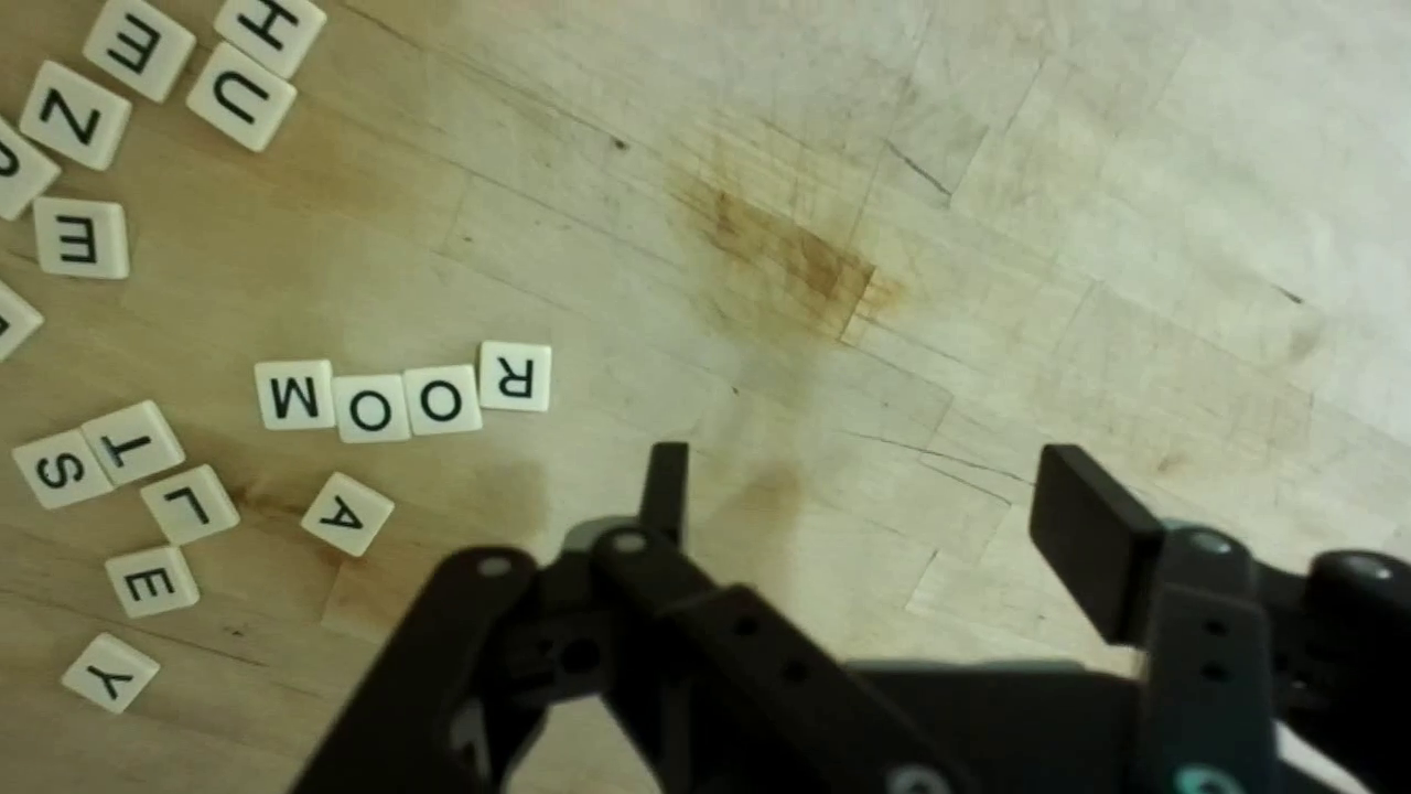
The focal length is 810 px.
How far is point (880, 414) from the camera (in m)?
0.239
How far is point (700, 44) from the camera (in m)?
0.205
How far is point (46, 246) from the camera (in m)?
0.198
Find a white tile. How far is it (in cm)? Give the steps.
Position in the image: (75, 111)
Edges: (58, 151), (92, 82)
Span in pixels = √((92 − 58)² + (151 − 82)²) = 77 px
Physical span ≈ 1.9 cm
Depth = focal length × physical span ÷ span in pixels = 810 × 1.9 ÷ 77 = 20.0 cm
